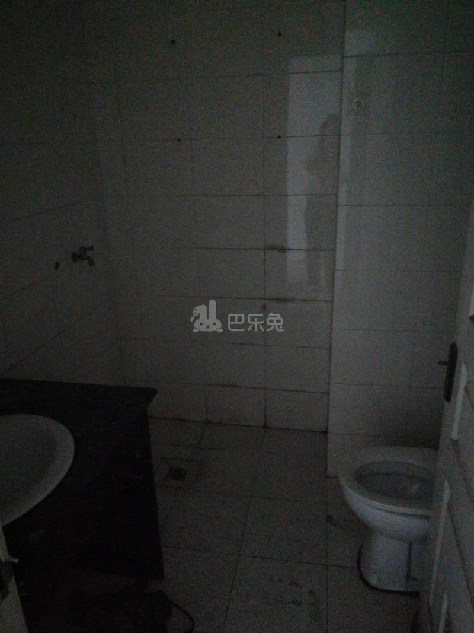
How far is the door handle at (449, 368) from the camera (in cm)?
117.3
